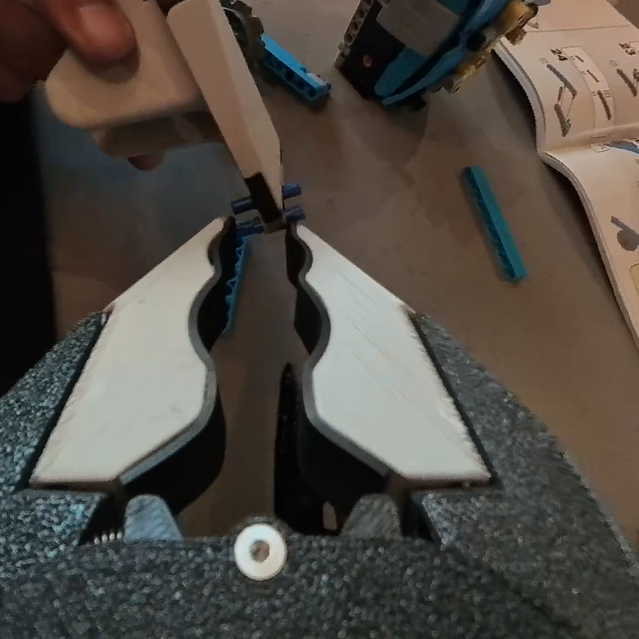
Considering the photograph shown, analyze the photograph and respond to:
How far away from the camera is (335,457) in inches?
2.87

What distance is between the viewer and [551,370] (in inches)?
10.15

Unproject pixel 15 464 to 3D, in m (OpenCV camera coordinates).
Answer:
(-0.045, 0.021, 0.063)

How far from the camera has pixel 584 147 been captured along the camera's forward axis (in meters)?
0.31

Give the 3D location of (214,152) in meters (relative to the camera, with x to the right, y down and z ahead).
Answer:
(-0.056, -0.088, 0.218)

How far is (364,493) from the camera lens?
0.07m

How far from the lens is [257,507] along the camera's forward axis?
0.19m

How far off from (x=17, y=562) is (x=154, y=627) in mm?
21

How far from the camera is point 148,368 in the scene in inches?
3.12

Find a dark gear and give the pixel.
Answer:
[241,27]

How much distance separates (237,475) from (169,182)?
0.455ft

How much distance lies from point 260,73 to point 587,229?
222 mm

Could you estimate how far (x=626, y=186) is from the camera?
29.3 centimetres

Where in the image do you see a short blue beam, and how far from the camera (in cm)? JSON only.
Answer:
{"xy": [295, 72], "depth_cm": 22.9}

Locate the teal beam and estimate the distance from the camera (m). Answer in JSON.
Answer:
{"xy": [492, 226], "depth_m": 0.263}

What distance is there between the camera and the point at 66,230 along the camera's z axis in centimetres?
18.4

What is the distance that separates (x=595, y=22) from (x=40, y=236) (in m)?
0.41

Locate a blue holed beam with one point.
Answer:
(234, 284)

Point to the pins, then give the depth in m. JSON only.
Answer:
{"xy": [293, 213], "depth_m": 0.142}
